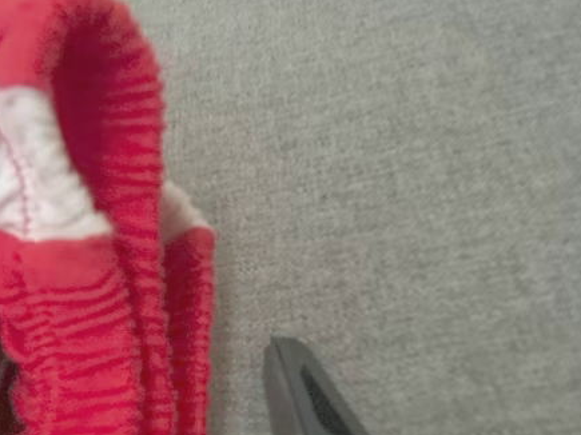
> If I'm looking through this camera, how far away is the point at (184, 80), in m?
0.165 m, roughly.
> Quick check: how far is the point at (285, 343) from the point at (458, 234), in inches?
Just about 1.3 in.
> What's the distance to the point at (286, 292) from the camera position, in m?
0.112 m from the camera.
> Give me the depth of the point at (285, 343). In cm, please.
10.1 cm or so.
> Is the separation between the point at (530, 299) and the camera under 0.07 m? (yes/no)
no
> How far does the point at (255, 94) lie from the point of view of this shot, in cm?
Its depth is about 15.4 cm.
